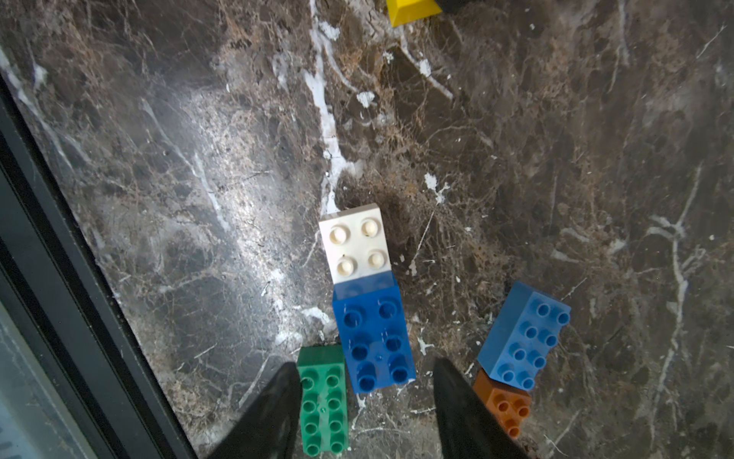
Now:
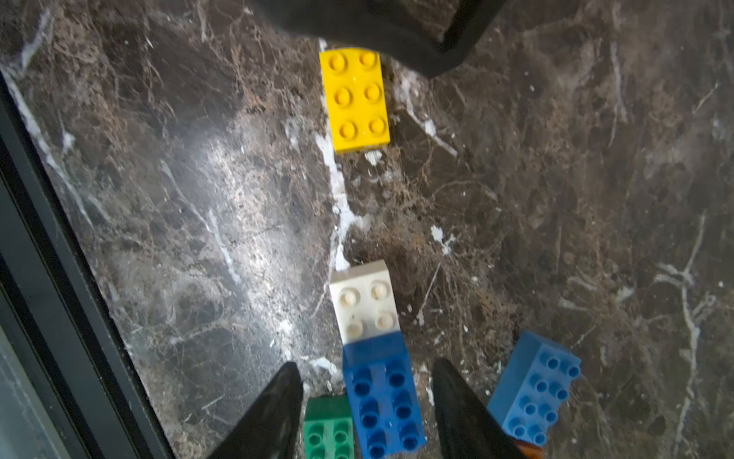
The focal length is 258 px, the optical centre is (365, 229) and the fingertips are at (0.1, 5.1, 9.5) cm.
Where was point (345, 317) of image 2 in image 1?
[335, 255]
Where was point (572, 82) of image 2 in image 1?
[574, 20]
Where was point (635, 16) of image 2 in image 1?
out of view
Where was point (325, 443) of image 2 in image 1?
[318, 388]
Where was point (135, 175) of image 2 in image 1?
[115, 114]
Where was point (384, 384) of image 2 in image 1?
[375, 319]
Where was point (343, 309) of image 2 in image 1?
[334, 247]
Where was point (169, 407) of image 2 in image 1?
[162, 356]
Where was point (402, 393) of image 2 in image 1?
[392, 327]
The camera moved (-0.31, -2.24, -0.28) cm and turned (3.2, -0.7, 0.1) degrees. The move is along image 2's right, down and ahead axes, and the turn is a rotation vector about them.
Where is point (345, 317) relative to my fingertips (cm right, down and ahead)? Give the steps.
Same point in image 1: (335, 255)
Lens distortion: small, but non-square pixels can throw off triangulation
Depth ≈ 13.4 cm
Right of the camera ≈ -1.1 cm
Down from the camera ≈ 4.3 cm
Offset = (right, down, depth) − fingertips = (-1.1, 4.3, 13.4) − (0.1, 5.1, 9.5) = (-1.2, -0.8, 3.9) cm
Between the fingers? no
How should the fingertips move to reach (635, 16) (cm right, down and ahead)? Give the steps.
Same point in image 1: out of view, so can't triangulate
Depth ≈ 16.3 cm
Right of the camera ≈ 17.2 cm
Down from the camera ≈ -12.6 cm
Offset = (right, down, depth) − fingertips = (17.2, -12.6, 16.3) − (0.1, 5.1, 9.5) = (17.1, -17.7, 6.8) cm
Between the fingers? no
